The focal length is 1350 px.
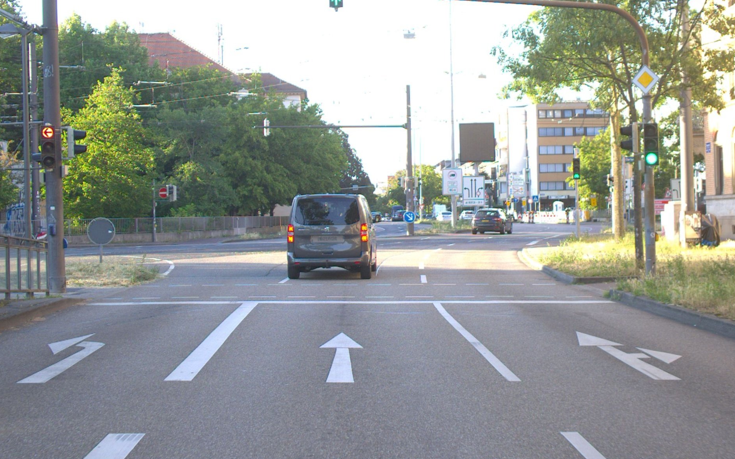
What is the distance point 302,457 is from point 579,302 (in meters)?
14.8

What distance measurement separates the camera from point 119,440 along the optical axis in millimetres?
9017

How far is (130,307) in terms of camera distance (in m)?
21.7

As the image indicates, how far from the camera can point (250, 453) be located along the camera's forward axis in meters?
8.63

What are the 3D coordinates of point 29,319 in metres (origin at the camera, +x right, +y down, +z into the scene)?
(-4.51, 1.19, 17.95)

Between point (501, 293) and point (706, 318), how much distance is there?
772cm

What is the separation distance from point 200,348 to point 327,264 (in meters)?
13.7

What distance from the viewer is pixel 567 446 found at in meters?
8.83

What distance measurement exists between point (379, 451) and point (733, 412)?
10.6 feet

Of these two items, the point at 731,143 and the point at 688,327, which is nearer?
the point at 688,327

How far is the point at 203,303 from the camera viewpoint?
22.3 meters

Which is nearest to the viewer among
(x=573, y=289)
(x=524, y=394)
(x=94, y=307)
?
(x=524, y=394)

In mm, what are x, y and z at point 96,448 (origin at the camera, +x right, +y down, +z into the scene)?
(-1779, 1433, 8852)

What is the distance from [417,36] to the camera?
46.4 metres

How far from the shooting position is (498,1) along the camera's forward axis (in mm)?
25604

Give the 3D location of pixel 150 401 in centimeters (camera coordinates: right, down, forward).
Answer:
(-177, 140, 1098)

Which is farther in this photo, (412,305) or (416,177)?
(416,177)

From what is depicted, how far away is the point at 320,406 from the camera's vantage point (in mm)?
10850

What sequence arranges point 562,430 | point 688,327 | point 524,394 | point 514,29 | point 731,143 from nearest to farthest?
point 562,430 < point 524,394 < point 688,327 < point 514,29 < point 731,143

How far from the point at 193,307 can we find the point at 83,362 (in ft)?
25.1

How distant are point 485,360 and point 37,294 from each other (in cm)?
1001

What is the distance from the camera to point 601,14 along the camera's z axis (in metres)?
27.2

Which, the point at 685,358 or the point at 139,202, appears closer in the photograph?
the point at 685,358
